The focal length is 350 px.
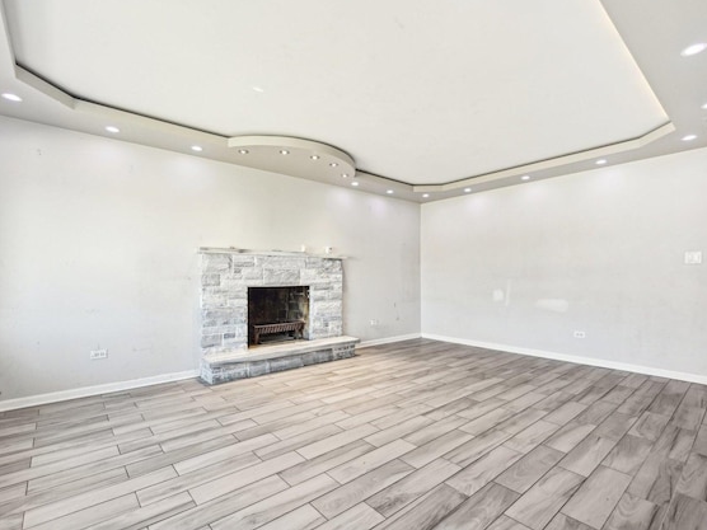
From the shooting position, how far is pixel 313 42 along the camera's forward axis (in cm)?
237

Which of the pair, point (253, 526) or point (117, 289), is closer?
point (253, 526)

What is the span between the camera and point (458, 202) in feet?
21.4

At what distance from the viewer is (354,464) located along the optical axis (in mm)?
2270

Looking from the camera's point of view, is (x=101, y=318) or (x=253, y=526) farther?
(x=101, y=318)

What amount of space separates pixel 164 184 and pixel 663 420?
5407 mm

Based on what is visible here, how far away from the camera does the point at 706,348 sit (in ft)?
13.4

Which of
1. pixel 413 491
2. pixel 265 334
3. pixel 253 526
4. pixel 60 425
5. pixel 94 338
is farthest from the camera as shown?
pixel 265 334

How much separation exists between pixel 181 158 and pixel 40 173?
4.39 feet

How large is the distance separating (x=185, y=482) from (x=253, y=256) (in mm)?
2938

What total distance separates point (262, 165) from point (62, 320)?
2.79 meters

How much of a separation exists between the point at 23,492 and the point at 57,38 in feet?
9.24

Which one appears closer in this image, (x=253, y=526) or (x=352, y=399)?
(x=253, y=526)

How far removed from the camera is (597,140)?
4.14 m

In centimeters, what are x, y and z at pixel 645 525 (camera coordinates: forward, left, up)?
(178, -144, -128)

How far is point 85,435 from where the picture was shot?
8.68 ft

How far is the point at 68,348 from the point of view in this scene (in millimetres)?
3412

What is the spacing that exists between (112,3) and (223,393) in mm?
3279

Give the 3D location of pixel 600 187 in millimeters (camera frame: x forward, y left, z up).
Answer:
(4885, -3369, 1059)

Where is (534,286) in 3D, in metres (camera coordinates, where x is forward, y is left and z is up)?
(5.52, -2.80, -0.33)

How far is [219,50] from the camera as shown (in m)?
2.44

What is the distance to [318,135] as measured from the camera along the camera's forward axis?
3939mm

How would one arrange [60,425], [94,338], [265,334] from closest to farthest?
[60,425] < [94,338] < [265,334]
